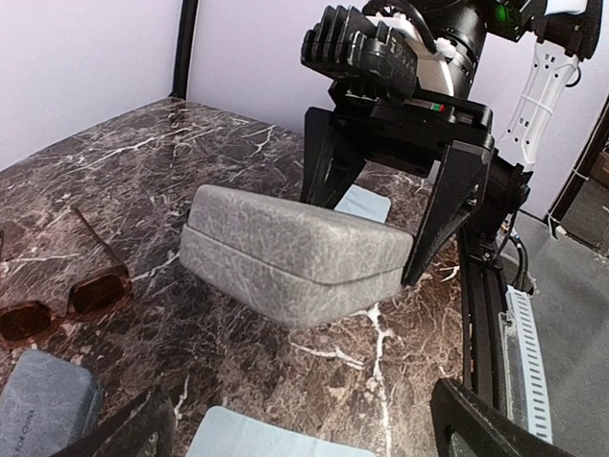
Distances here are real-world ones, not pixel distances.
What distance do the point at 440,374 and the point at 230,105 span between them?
769 mm

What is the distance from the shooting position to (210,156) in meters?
0.531

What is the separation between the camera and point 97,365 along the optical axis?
217 millimetres

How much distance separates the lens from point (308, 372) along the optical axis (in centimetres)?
26.7

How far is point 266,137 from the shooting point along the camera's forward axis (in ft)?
2.103

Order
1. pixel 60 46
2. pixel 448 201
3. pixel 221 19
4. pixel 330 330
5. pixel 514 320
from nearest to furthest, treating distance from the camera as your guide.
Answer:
pixel 448 201 → pixel 330 330 → pixel 514 320 → pixel 60 46 → pixel 221 19

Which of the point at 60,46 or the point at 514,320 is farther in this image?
the point at 60,46

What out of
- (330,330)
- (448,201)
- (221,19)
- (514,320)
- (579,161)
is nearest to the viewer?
(448,201)

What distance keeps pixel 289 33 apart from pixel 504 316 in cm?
69.4

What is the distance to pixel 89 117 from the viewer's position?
0.553 meters

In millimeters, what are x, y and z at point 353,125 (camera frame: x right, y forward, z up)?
(31, 205, 67)

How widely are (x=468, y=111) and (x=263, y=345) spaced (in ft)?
0.794

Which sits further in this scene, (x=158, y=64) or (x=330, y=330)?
(x=158, y=64)

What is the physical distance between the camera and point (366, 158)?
0.230 meters

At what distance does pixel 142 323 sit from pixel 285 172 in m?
0.349

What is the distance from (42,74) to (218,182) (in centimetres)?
38.9

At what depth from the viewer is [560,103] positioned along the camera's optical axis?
531 mm

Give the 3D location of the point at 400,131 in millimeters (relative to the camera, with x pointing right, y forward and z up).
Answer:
(54, 175, 55)

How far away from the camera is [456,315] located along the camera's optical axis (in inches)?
14.25

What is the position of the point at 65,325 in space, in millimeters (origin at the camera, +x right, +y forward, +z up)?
(-214, 233, -88)

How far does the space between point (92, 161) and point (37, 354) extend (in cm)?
36.2

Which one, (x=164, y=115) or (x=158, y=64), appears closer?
(x=164, y=115)

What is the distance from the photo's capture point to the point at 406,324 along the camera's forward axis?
334 millimetres
